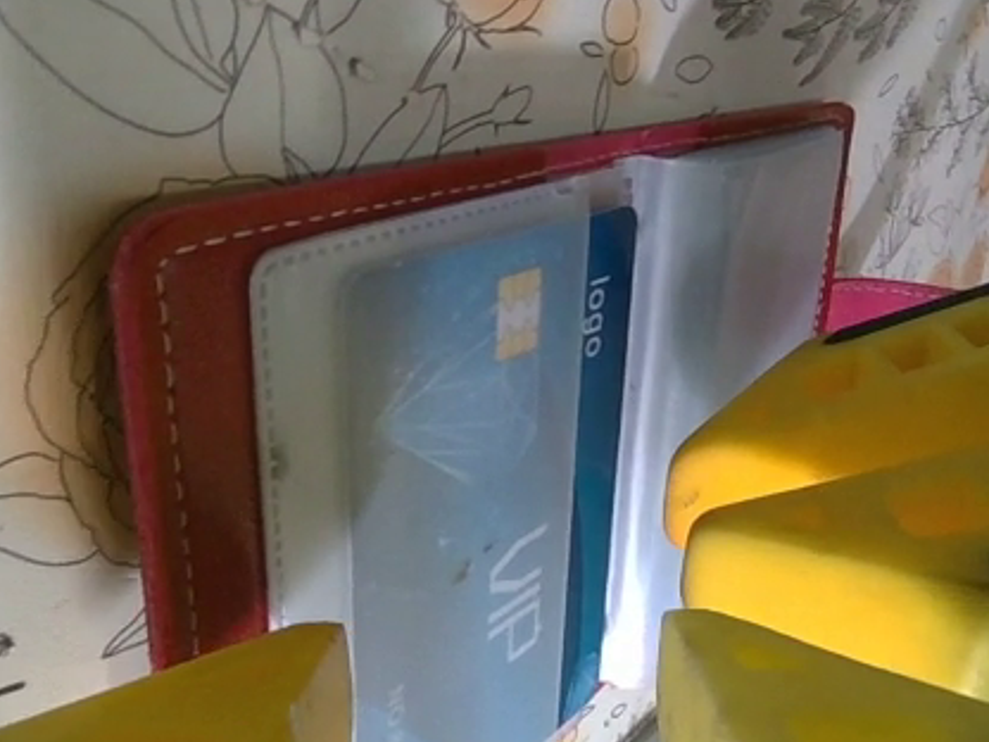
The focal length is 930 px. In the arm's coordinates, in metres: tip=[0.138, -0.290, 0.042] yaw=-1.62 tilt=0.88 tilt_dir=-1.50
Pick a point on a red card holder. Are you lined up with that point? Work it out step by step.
Red card holder: at (184, 441)
Where the gripper would land if it went straight down: (366, 583)
Offset right in the picture ≈ -0.019 m
Offset up in the picture ≈ 0.026 m
Picture right, in the arm's axes = (cos(yaw), sin(yaw)) = (cos(-1.62), sin(-1.62)) = (-0.049, -0.999)
Picture up, in the arm's axes = (-sin(yaw), cos(yaw)) = (0.999, -0.049)
Move = offset right × picture right + offset up × picture up = -0.019 × (-0.049, -0.999) + 0.026 × (0.999, -0.049) = (0.027, 0.018) m
New position = tip + move = (0.138, -0.290) + (0.027, 0.018) = (0.165, -0.272) m
Length of the move = √(0.027² + 0.018²) = 0.032 m
Lined up (within 0.02 m)? 0.032 ≥ 0.02, so no
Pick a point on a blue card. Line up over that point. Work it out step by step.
Blue card: at (457, 464)
Where the gripper would land if it went straight down: (366, 583)
Offset right in the picture ≈ 0.016 m
Offset up in the picture ≈ 0.009 m
Picture right, in the arm's axes = (cos(yaw), sin(yaw)) = (cos(-1.62), sin(-1.62)) = (-0.049, -0.999)
Picture up, in the arm's axes = (-sin(yaw), cos(yaw)) = (0.999, -0.049)
Move = offset right × picture right + offset up × picture up = 0.016 × (-0.049, -0.999) + 0.009 × (0.999, -0.049) = (0.008, -0.016) m
New position = tip + move = (0.138, -0.290) + (0.008, -0.016) = (0.146, -0.306) m
Length of the move = √(0.008² + (-0.016)²) = 0.018 m
Lined up to begin with (within 0.02 m)? 0.018 < 0.02, so yes
